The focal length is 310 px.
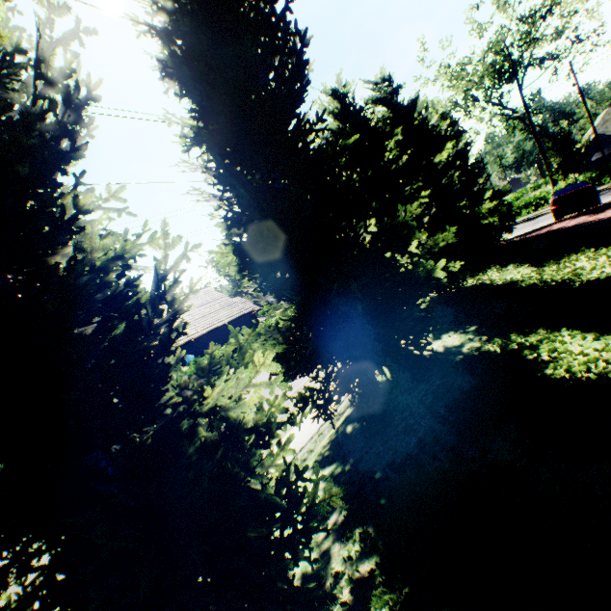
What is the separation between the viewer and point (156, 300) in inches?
135

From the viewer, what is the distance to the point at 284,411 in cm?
505

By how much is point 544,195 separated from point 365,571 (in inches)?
1706

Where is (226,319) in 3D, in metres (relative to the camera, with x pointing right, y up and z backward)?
(-7.46, -1.32, -29.30)

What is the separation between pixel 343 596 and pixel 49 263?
5.27m

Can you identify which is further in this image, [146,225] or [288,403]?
[288,403]

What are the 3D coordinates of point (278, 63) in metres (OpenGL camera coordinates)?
(-0.56, 5.12, -6.50)

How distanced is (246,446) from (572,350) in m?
5.39

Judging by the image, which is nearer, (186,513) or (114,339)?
(186,513)

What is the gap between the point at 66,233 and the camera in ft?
11.2

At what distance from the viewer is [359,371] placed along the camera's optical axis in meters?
7.19

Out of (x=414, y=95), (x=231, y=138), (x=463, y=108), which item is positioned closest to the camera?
(x=231, y=138)

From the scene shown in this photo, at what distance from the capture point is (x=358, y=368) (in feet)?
24.0

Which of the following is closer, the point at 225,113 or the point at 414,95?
the point at 225,113

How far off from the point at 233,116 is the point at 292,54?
181 centimetres

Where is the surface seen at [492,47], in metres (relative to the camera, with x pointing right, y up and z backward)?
(19.62, 27.00, -32.18)

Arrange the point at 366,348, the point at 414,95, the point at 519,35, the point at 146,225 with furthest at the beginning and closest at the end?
the point at 519,35 → the point at 414,95 → the point at 366,348 → the point at 146,225

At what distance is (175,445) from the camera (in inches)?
151

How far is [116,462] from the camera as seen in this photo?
3.86 metres

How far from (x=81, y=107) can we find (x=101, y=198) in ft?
3.93

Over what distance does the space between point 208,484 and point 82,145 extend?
4678 mm

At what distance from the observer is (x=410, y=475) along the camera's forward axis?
186 inches

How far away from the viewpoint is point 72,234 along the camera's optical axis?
3.49 m
